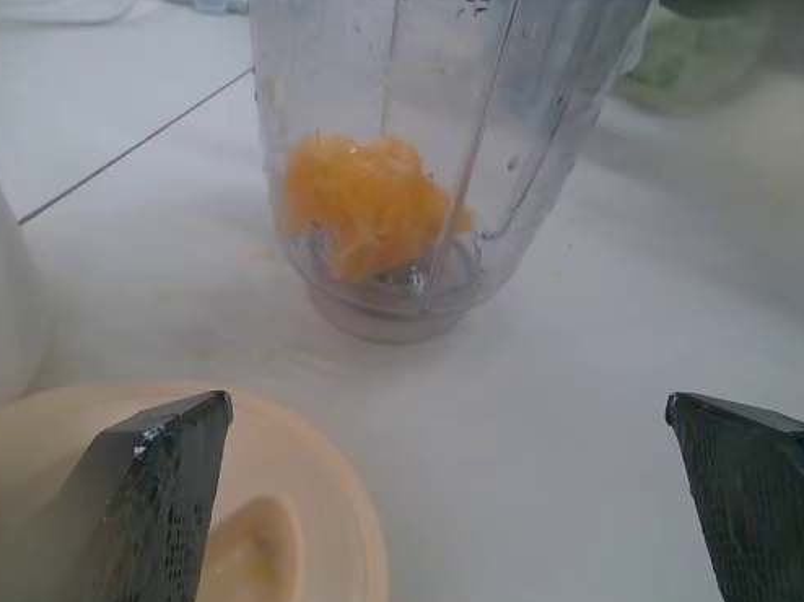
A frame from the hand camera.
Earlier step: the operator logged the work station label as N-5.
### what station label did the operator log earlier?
The logged station label was N-5.

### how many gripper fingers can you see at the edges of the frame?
Two gripper fingers are visible, one on each side.

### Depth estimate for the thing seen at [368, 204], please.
19.8 cm

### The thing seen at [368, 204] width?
5.2 cm

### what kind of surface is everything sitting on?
The things are on a white, smooth-looking surface.

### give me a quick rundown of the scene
A clear container with a wet-looking orange lump inside stands on a white surface, with dark gripper fingers at the lower left and right. A pale peach rounded item with a recess is at the lower left. Something green and blurry is in the background at the upper right.

